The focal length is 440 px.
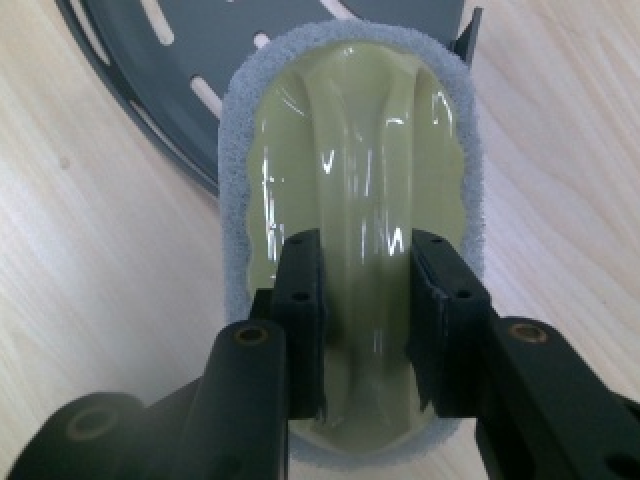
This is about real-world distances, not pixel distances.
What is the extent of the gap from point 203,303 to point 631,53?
0.857 ft

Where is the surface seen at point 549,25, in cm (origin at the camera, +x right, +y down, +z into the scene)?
(11.9, -11.2, 22.3)

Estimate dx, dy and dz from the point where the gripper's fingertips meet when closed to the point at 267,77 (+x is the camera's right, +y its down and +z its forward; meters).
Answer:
(-0.024, -0.050, 0.003)

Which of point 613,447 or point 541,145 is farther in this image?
point 541,145

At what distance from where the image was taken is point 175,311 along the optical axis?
0.24 meters

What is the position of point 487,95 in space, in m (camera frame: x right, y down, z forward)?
(0.088, -0.076, 0.227)

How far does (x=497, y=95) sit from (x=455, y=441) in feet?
0.62

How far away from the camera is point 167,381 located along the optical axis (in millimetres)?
242

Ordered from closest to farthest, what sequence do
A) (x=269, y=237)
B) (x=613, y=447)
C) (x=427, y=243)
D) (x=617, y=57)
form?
(x=613, y=447) < (x=427, y=243) < (x=269, y=237) < (x=617, y=57)

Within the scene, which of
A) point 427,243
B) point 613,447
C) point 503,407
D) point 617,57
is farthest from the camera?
point 617,57

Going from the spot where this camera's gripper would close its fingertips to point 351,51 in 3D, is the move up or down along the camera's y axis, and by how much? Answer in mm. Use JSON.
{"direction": "up", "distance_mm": 48}

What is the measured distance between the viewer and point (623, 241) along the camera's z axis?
9.10 inches

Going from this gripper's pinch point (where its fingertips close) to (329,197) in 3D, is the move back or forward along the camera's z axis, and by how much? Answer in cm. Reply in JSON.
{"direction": "back", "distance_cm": 2.0}

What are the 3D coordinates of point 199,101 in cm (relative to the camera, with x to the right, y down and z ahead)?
(-6.4, -7.3, 22.9)

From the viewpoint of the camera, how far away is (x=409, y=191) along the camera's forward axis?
0.306 feet

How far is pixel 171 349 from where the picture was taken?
24.0 centimetres

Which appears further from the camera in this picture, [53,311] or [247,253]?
[53,311]

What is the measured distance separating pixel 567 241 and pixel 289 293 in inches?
8.17

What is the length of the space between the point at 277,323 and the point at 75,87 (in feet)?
0.72

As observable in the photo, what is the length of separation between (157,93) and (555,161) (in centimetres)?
21.3

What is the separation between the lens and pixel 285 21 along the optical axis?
0.23 meters

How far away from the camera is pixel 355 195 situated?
0.09 meters

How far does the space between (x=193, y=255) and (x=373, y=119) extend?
167 millimetres

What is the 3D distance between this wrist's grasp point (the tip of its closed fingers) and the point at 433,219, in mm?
29

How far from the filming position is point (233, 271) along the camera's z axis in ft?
0.44

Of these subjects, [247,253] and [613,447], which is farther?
[247,253]

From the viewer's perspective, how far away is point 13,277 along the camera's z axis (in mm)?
238
